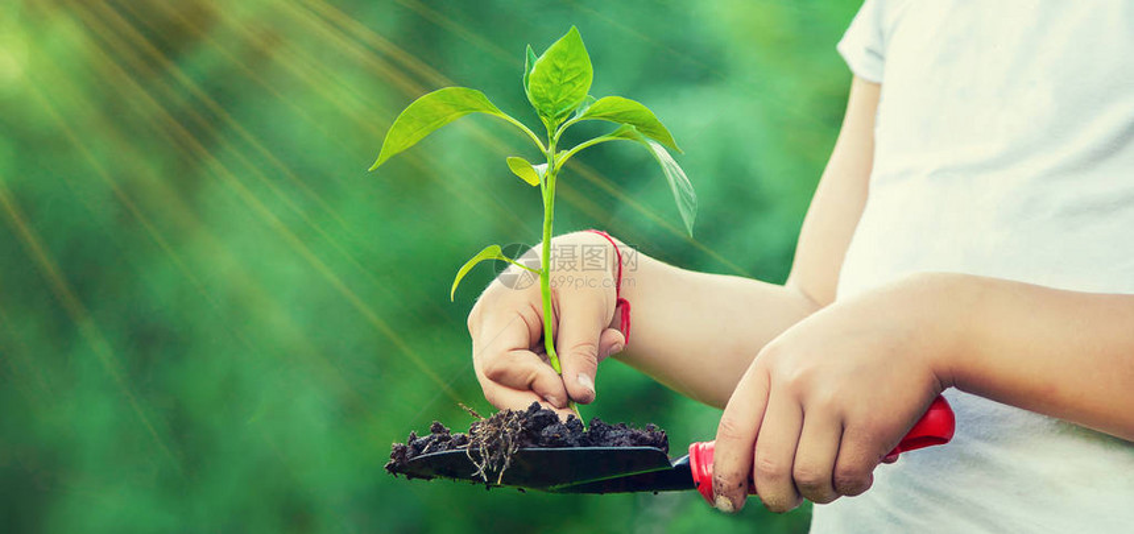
Q1. What would a ruler say the red trowel handle is, lengthwise?
A1. 0.131 m

Q2. I need the actual distance from the green seedling at column 555, row 114 to the garden trowel at column 630, row 464, not the on-screen one.
A2. 0.186 m

Q3. What's the actual width across the green seedling?
A3. 0.146 m

Q4. How much length does the garden trowel have?
A4. 0.282 m

Q5. How wide should I open the fingers to get around the plant stem?
A5. 0.006 m

Q6. The length of the plant stem is what?
A6. 0.157 m

